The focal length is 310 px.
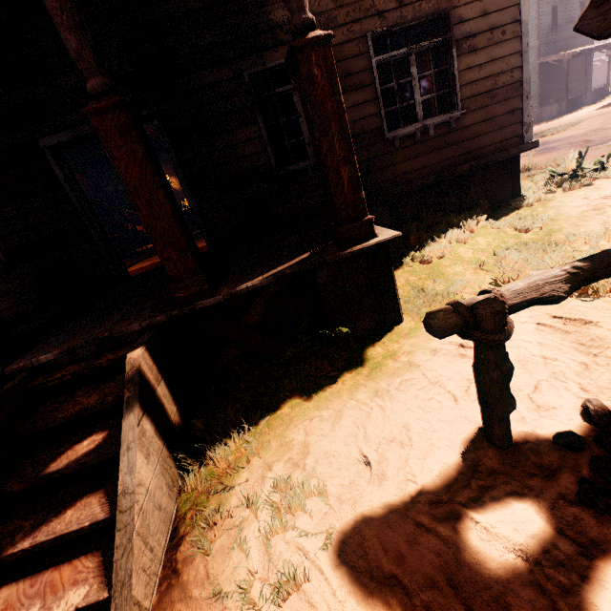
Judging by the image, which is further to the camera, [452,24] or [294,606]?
[452,24]

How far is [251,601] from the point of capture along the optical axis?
1.43 m

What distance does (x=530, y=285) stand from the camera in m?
1.54

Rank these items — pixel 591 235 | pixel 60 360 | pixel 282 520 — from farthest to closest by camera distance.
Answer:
pixel 591 235
pixel 60 360
pixel 282 520

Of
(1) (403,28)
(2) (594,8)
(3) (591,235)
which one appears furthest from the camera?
(1) (403,28)

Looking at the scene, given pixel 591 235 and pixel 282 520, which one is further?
pixel 591 235

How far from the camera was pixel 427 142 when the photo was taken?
5434 millimetres

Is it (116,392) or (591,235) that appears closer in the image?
(116,392)

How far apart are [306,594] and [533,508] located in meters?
1.15

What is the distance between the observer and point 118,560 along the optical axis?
1.57 m

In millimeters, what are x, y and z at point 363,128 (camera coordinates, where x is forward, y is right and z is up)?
(5176, 979, 3000)

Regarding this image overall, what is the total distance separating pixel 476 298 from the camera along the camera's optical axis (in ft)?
5.15

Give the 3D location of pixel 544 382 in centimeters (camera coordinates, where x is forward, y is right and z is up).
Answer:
(207, 162, -52)

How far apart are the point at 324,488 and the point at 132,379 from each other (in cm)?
150

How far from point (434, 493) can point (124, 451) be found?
1836mm

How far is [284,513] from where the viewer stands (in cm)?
180

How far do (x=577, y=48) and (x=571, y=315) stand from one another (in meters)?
35.3

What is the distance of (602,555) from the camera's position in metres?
1.25

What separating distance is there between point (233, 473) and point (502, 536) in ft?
5.22

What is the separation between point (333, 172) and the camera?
2717mm

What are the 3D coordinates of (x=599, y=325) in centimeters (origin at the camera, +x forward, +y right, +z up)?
(239, 230, -15)

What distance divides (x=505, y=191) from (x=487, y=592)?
6767mm

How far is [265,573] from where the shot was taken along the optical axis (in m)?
1.56
